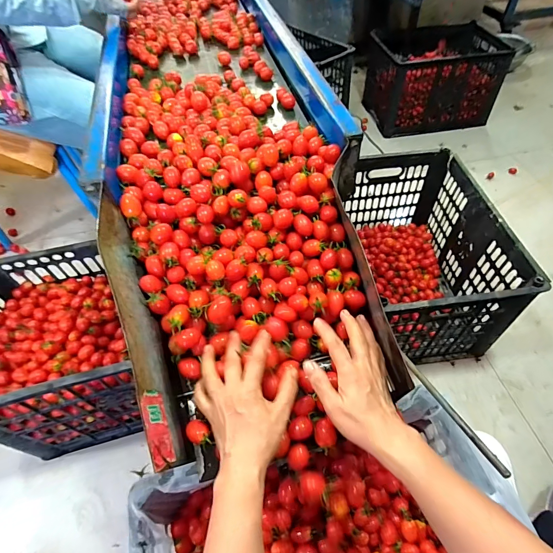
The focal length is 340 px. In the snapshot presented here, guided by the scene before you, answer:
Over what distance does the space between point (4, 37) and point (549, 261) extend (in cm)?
141.0

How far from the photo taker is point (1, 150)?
811 mm

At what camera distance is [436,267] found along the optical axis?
94.3cm

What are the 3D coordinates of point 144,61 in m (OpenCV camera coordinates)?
(-0.266, -0.436, 0.736)

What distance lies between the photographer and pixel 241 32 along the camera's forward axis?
783mm

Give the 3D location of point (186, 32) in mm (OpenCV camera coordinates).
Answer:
(-196, -535, 794)

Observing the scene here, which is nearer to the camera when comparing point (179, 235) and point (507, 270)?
point (179, 235)

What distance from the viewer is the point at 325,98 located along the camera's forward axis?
0.52 m

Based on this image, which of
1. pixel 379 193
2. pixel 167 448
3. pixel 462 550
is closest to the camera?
pixel 462 550

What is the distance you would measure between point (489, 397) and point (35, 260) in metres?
1.06

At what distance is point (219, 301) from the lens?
420 millimetres

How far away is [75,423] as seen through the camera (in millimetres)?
679

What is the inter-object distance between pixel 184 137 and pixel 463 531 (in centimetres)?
59.7

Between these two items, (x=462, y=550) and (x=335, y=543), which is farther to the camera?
(x=335, y=543)

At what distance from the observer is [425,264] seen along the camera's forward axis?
3.049ft

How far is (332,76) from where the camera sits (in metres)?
1.34

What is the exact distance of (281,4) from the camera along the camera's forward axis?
1537 millimetres

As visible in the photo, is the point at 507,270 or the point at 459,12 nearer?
the point at 507,270

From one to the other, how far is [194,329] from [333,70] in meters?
1.28

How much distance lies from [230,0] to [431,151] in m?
0.66

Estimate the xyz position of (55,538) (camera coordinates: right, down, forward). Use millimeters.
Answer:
(-428, 512, 652)

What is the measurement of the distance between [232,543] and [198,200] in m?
0.38

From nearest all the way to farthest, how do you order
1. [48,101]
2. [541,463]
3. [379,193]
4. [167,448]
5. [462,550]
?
1. [462,550]
2. [167,448]
3. [541,463]
4. [48,101]
5. [379,193]
